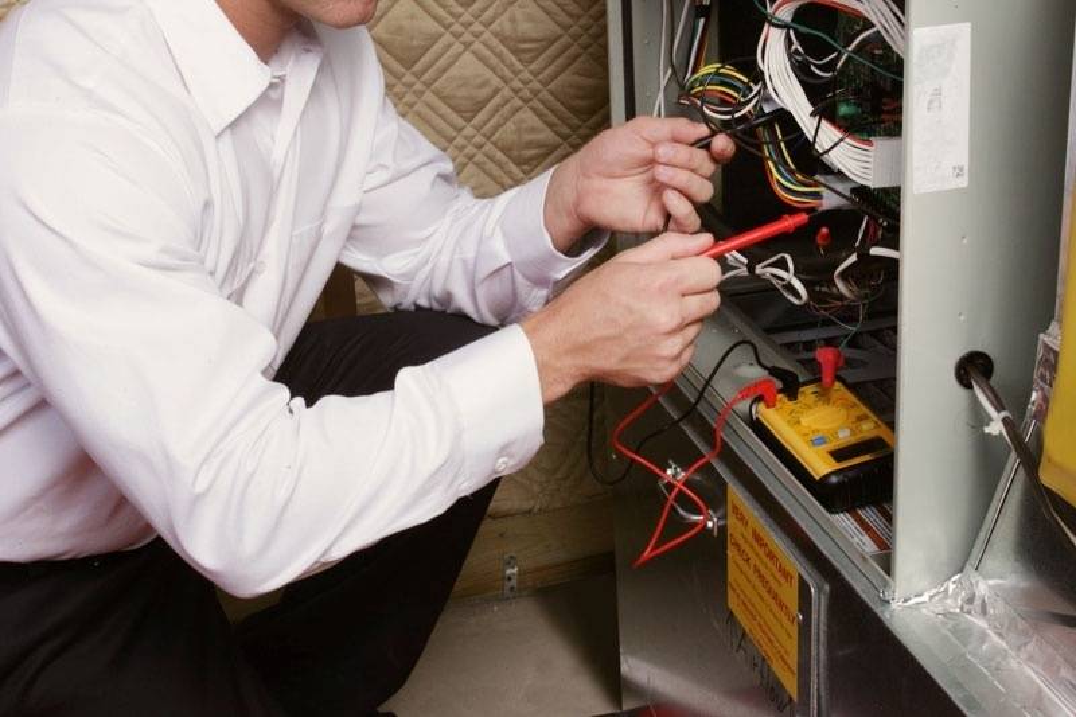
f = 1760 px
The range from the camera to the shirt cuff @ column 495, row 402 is 1.49 meters.
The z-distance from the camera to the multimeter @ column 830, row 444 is 1.48 meters.
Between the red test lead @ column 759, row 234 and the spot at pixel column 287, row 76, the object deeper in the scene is the spot at pixel column 287, row 76.
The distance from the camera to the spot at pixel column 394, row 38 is 2.12 meters.
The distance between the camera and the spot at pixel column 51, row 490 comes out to 1.61 meters.
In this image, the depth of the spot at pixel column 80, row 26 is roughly 1.49 meters.
